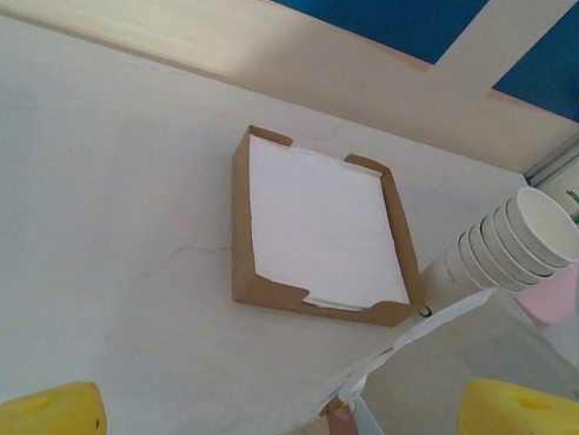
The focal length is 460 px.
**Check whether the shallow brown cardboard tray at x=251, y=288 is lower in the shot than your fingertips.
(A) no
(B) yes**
(A)

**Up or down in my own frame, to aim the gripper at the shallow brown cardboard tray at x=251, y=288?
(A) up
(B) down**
(B)

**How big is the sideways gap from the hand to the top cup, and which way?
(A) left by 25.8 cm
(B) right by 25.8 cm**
(B)

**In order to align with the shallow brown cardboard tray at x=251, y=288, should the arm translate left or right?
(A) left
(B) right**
(A)

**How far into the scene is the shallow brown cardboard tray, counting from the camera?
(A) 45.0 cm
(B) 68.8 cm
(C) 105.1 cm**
(A)

